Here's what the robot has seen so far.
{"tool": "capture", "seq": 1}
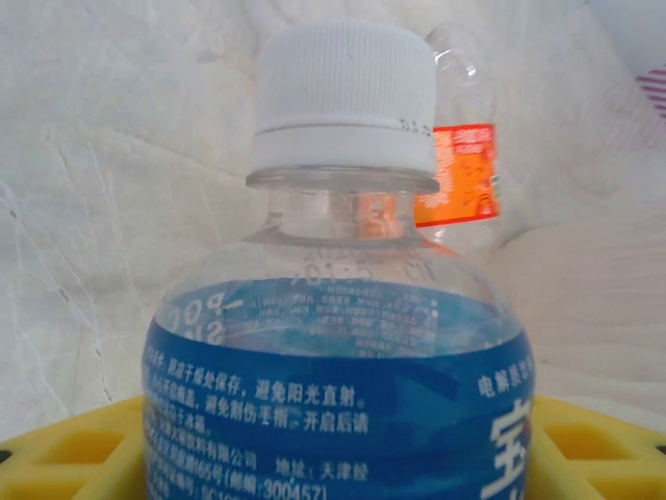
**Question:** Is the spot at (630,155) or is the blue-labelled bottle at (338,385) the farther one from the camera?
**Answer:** the spot at (630,155)

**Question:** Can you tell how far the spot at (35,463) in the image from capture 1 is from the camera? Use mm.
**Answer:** approx. 60 mm

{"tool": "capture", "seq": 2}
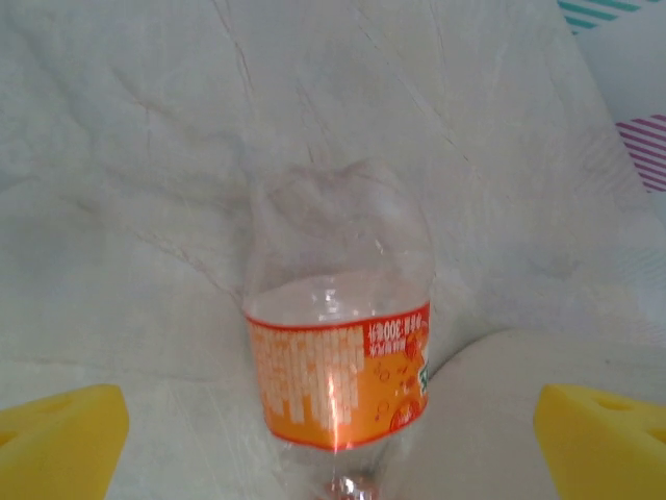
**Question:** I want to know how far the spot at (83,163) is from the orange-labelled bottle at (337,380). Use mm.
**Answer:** approx. 101 mm

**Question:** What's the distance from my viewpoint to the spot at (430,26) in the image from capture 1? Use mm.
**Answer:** approx. 247 mm

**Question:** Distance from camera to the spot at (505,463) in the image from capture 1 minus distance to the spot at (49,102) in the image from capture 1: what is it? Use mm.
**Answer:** approx. -89 mm

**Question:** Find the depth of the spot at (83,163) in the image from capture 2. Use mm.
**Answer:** approx. 124 mm

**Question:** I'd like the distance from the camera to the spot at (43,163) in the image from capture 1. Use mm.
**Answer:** approx. 145 mm

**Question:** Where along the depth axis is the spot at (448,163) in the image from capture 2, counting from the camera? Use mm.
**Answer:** approx. 213 mm

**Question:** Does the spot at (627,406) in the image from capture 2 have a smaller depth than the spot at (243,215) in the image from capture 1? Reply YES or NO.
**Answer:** YES

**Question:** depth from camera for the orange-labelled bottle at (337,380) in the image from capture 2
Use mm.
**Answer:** approx. 121 mm

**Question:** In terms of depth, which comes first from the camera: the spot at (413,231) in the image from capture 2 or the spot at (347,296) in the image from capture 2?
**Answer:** the spot at (347,296) in the image from capture 2

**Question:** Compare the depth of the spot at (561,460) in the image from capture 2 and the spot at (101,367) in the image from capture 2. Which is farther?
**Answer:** the spot at (101,367) in the image from capture 2

